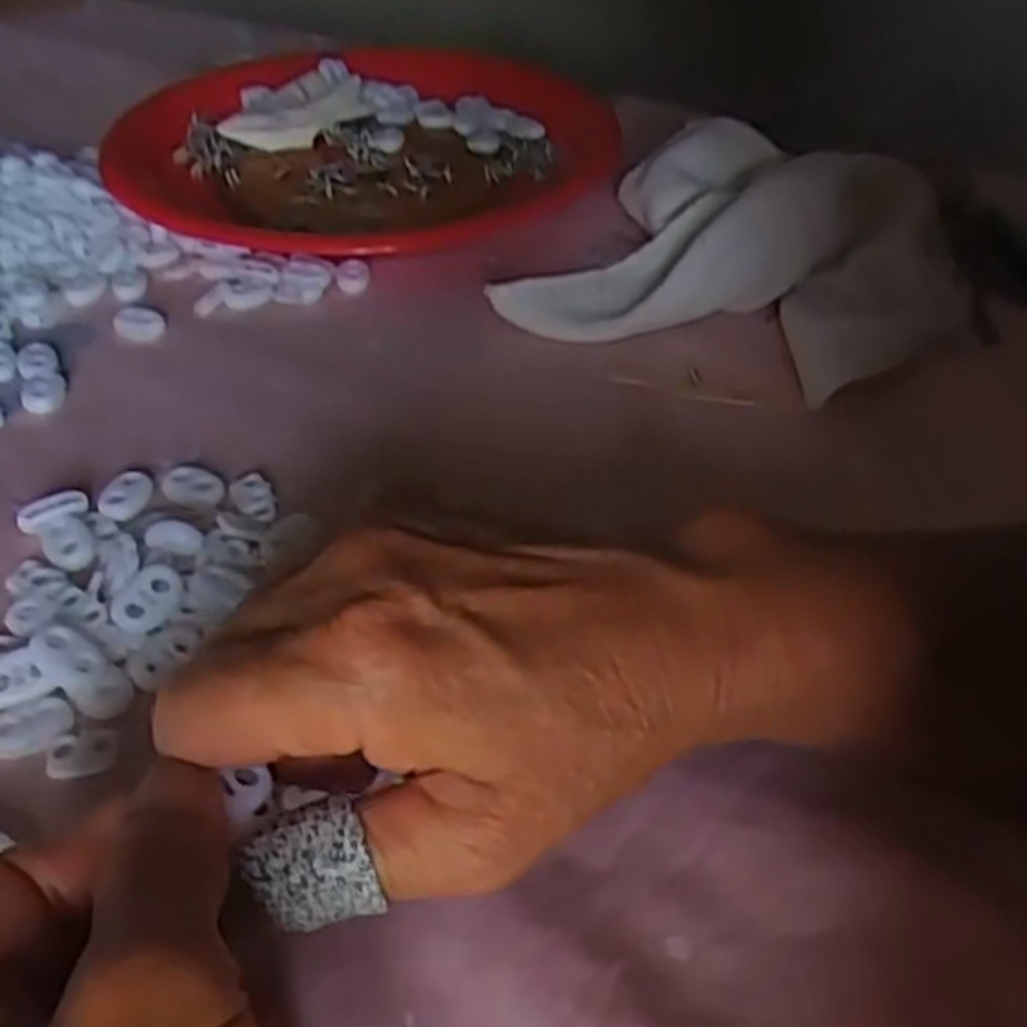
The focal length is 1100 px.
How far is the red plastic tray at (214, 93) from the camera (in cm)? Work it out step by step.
Edge pixels: (98, 151), (621, 151)
Actual size ≈ 27.3 cm
Size in pixels = 621 - 98 = 523 px
Distance from the camera = focal length × actual size / size in pixels = 1100 × 27.3 / 523 = 57.4 cm
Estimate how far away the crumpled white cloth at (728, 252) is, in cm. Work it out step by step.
Edge pixels: (488, 286), (969, 317)
Actual size ≈ 20.0 cm
Size in pixels = √((969 - 488)² + (317 - 286)²) = 482 px
Distance from the camera = focal length × actual size / size in pixels = 1100 × 20.0 / 482 = 45.6 cm
